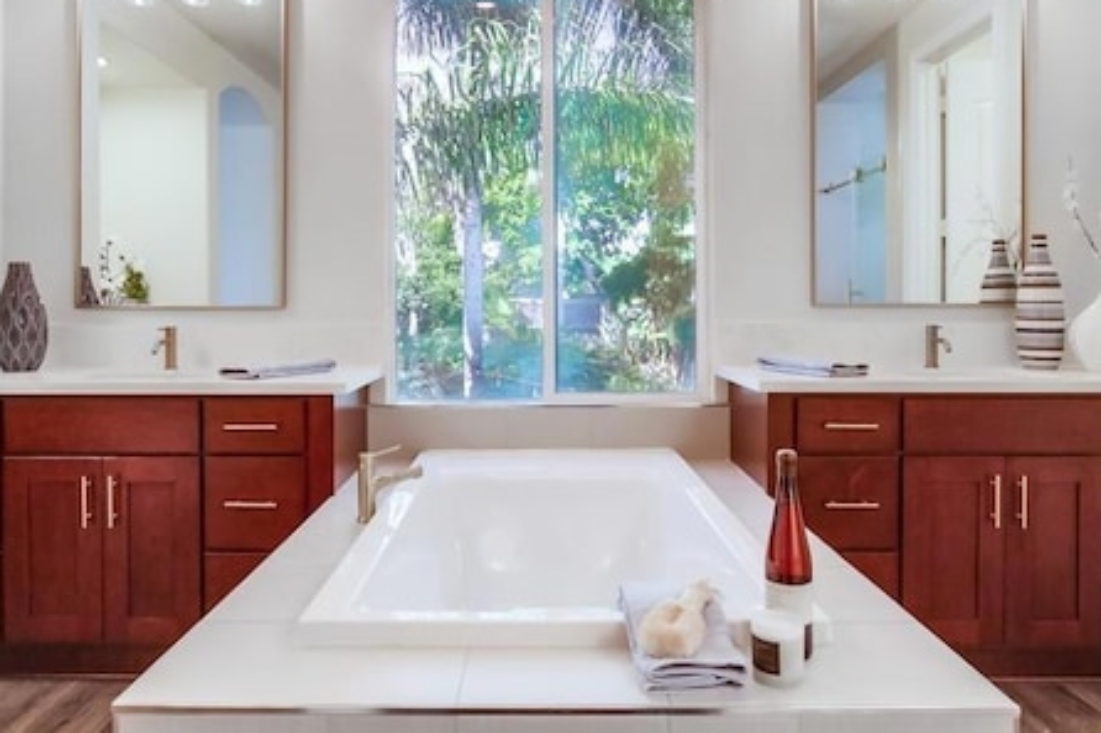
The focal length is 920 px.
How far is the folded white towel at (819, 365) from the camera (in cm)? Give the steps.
Edges: (757, 362), (868, 371)
Actual span ≈ 33.1 cm
Span in the image = √((868 − 757)² + (371 − 362)²) = 111 px
Distance from the camera = focal length × actual span / span in the image = 920 × 33.1 / 111 = 274.3 cm
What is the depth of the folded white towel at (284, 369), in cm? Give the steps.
Edges: (219, 375), (336, 365)
Actual span ≈ 34.7 cm
Span in the image = √((336 − 219)² + (375 − 365)²) = 117 px
Distance from the camera = focal length × actual span / span in the image = 920 × 34.7 / 117 = 272.9 cm
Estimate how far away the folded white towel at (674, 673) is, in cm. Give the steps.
Edges: (630, 656), (747, 656)
Actual span ≈ 15.5 cm
Span in the image = 747 − 630 = 117 px
Distance from the camera = focal length × actual span / span in the image = 920 × 15.5 / 117 = 121.9 cm
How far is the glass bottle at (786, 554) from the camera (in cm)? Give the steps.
Edges: (794, 450), (805, 658)
Actual span ≈ 30.9 cm
Span in the image = √((805 − 794)² + (658 − 450)²) = 208 px
Distance from the camera = focal length × actual span / span in the image = 920 × 30.9 / 208 = 136.7 cm
